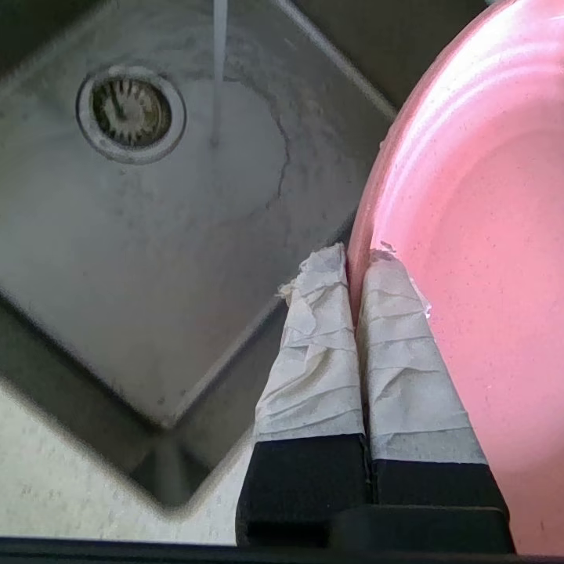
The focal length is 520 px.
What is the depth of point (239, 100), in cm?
61.1
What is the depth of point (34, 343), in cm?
48.5
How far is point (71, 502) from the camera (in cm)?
31.2
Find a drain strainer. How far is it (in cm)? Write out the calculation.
Location: (130, 104)
Opposite edges: (77, 114), (184, 114)
Span in the image = 184 - 77 = 107 px
Actual span ~ 11.5 cm
Distance = focal length * actual span / span in the image = 520 * 11.5 / 107 = 55.9 cm
